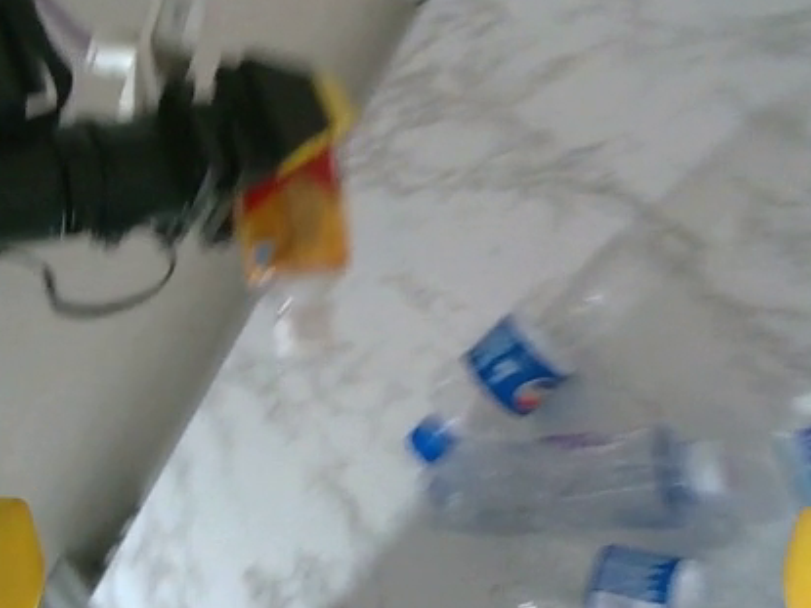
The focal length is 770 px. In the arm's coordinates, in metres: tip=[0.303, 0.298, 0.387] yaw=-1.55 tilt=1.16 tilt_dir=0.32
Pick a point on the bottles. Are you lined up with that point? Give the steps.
Bottles: pixel (585, 476)
Spot straight below the gripper: below the image
Error right in the image ~ -0.106 m
Error up in the image ~ 0.125 m
Image right, in the arm's axes = (cos(yaw), sin(yaw)) = (cos(-1.55), sin(-1.55)) = (0.021, -1.000)
Image up, in the arm's axes = (-sin(yaw), cos(yaw)) = (1.000, 0.021)
Move = error right * image right + error up * image up = -0.106 * (0.021, -1.000) + 0.125 * (1.000, 0.021) = (0.123, 0.109) m
Target = tip + move = (0.303, 0.298) + (0.123, 0.109) = (0.426, 0.407) m
Length of the move = sqrt(0.123**2 + 0.109**2) = 0.164 m
Lined up (within 0.02 m)? 0.164 >= 0.02, so no
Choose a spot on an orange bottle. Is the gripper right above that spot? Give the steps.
Orange bottle: pixel (296, 212)
Spot straight below the gripper: below the image
Error right in the image ~ -0.175 m
Error up in the image ~ 0.228 m
Image right, in the arm's axes = (cos(yaw), sin(yaw)) = (cos(-1.55), sin(-1.55)) = (0.021, -1.000)
Image up, in the arm's axes = (-sin(yaw), cos(yaw)) = (1.000, 0.021)
Move = error right * image right + error up * image up = -0.175 * (0.021, -1.000) + 0.228 * (1.000, 0.021) = (0.224, 0.180) m
Target = tip + move = (0.303, 0.298) + (0.224, 0.180) = (0.527, 0.478) m
Length of the move = sqrt(0.224**2 + 0.180**2) = 0.287 m
Lined up (within 0.02 m)? 0.287 >= 0.02, so no
